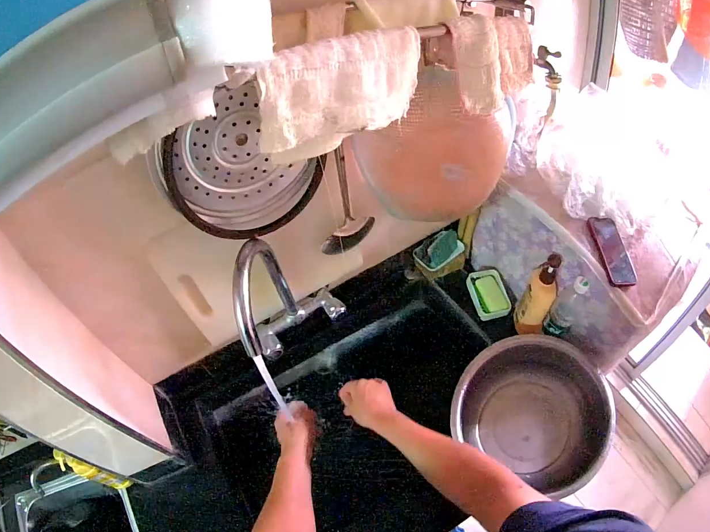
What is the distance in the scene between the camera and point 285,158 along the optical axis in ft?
1.339

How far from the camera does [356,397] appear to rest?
1.926 feet

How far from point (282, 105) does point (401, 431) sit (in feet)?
1.567

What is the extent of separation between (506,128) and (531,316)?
1.349 ft

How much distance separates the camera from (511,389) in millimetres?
631

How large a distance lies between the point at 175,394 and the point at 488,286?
2.609 feet

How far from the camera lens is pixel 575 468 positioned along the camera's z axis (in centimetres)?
49.3

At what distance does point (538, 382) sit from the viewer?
24.44 inches

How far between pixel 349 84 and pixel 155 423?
2.297 feet

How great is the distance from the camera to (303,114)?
0.347 m

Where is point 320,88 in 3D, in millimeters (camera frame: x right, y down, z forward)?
(-35, -184, 331)

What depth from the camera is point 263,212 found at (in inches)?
20.13

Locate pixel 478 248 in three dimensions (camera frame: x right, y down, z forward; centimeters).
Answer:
(33.1, -4.7, 90.1)

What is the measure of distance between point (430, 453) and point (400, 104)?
1.568 ft

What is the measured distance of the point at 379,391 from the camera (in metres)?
0.595

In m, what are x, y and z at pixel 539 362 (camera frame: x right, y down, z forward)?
(0.381, 0.197, 0.634)

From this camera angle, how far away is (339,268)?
0.749 meters
